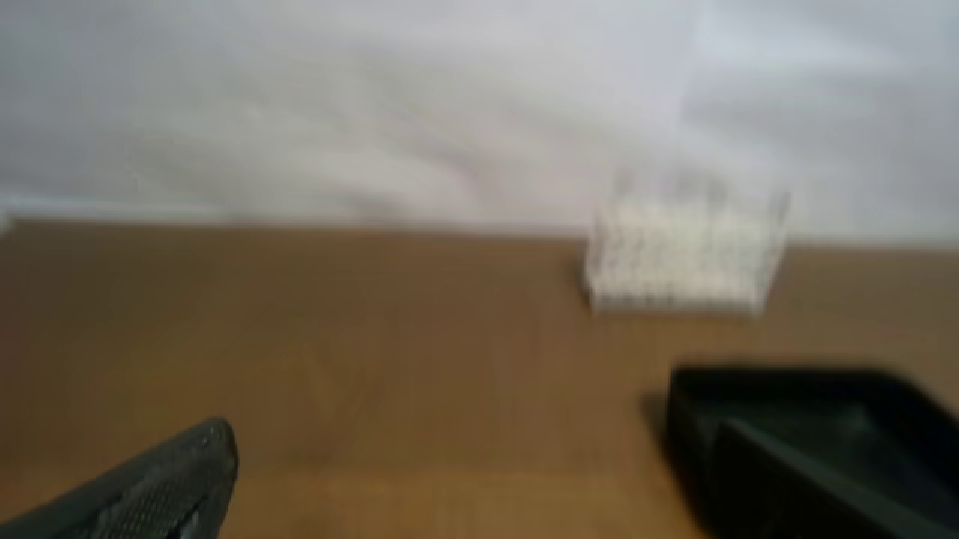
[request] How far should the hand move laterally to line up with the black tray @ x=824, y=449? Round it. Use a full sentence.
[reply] Laterally, the black tray @ x=824, y=449 lies away from the gripper tips by 24 cm right.
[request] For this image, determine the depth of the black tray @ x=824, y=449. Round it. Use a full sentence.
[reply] From the lens, the black tray @ x=824, y=449 is about 34 cm away.
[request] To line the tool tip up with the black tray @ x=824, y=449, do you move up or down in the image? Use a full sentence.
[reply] To be aimed dead at the black tray @ x=824, y=449, I should move in my camera view down.
